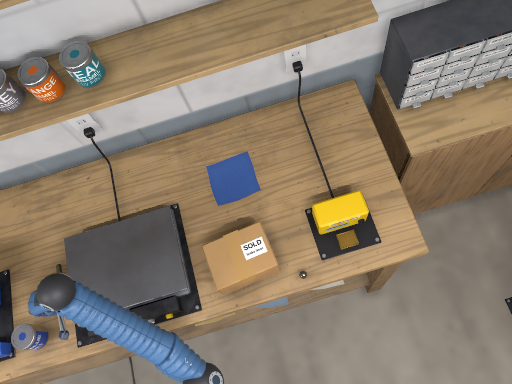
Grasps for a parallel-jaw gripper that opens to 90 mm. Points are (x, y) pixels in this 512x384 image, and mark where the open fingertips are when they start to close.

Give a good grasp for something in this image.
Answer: [[65, 73], [96, 51]]

